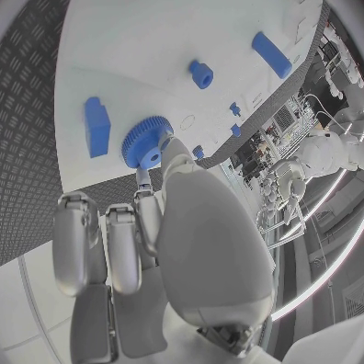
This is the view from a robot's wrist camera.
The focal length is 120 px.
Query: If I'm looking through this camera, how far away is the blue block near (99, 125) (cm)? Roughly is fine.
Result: 5 cm
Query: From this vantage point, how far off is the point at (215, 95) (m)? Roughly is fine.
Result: 0.14 m
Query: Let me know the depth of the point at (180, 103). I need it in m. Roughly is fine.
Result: 0.12 m
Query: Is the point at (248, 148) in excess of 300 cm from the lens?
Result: no
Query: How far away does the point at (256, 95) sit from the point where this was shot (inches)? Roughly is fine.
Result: 8 in
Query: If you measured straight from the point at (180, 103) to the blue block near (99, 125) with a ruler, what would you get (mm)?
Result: 87 mm
